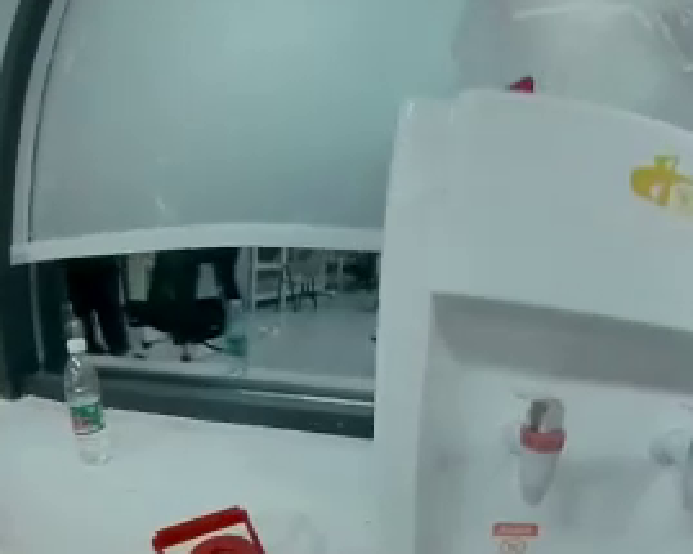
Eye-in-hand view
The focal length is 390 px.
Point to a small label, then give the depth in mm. 511,544, 209 mm
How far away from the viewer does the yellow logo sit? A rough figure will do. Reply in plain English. The yellow logo lies at roughly 152 mm from the camera.
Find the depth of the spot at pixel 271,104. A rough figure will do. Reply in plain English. Looking through the camera, the spot at pixel 271,104 is about 907 mm away.
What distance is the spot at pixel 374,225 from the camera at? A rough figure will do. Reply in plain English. The camera's distance to the spot at pixel 374,225 comes out to 857 mm.
